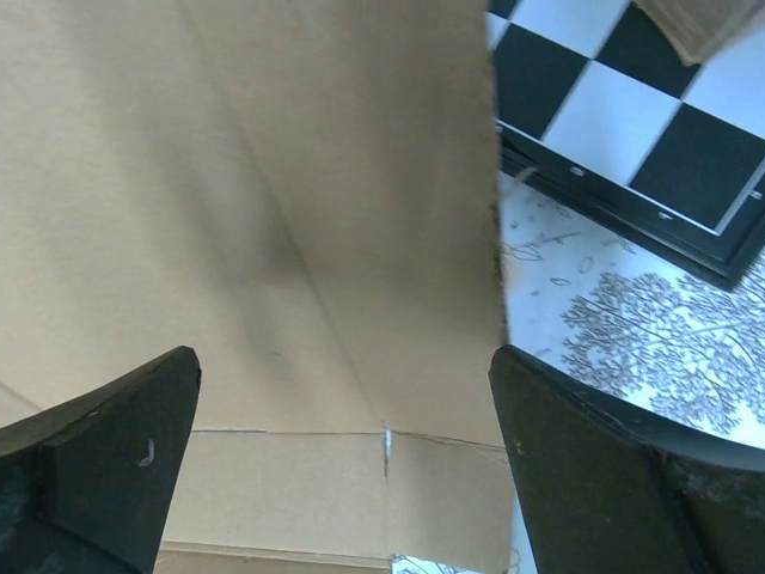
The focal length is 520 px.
| gripper lateral delta to the cardboard at <150, 176> | Left: 5.0 cm. |
| tool tip to the checkered board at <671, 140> | 14.7 cm. |
| the cardboard at <150, 176> offset from the fingertips along pointing direction | 2.6 cm. |
